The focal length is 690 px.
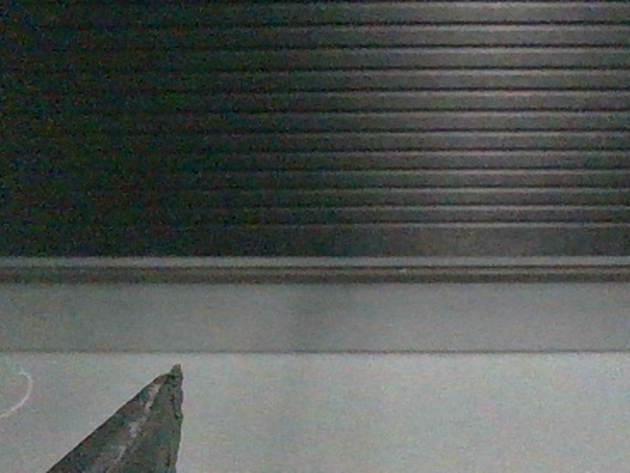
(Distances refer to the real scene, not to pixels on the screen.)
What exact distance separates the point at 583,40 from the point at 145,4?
428mm

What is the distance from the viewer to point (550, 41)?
25.78 inches

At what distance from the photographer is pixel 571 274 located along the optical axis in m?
0.810

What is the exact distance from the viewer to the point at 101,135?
2.451 ft

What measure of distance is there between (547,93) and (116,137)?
0.451m

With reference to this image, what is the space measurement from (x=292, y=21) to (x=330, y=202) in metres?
0.199

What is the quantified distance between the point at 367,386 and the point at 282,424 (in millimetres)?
118

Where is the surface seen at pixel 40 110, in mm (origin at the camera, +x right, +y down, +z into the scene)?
(-279, -130, 737)

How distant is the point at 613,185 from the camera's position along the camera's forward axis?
28.26 inches

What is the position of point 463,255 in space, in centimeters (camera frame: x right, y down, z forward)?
(17.5, 2.2, 79.0)

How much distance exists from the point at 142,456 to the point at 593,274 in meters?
0.808

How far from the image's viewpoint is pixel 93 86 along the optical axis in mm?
721

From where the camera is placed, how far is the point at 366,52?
682mm

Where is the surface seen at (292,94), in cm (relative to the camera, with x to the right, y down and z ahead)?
(-2.1, -14.6, 71.1)

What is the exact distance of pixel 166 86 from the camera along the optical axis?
71.7 centimetres

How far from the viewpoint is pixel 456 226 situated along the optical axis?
2.507ft

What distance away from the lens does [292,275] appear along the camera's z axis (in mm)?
854

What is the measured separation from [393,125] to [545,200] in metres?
0.190
